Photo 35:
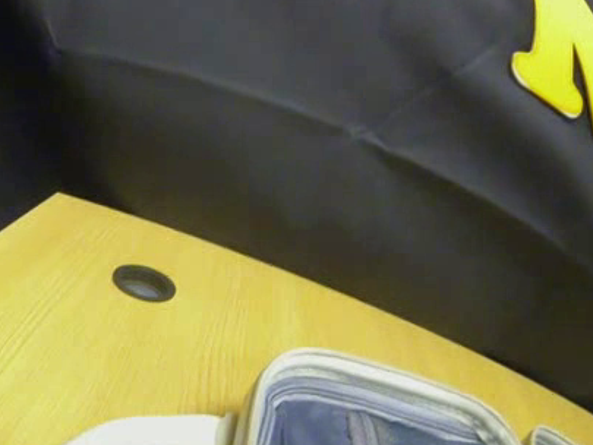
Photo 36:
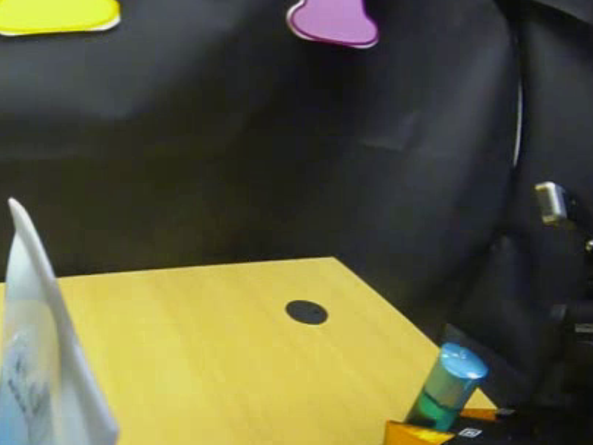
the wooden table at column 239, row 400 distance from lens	15.9 inches
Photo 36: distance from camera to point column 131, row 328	18.5 inches
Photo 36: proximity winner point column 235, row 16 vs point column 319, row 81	point column 235, row 16
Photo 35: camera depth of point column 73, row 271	13.0 inches
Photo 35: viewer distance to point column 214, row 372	11.5 inches
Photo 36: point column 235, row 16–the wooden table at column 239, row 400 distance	19.3 inches
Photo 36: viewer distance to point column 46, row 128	18.3 inches
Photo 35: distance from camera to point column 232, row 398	10.9 inches
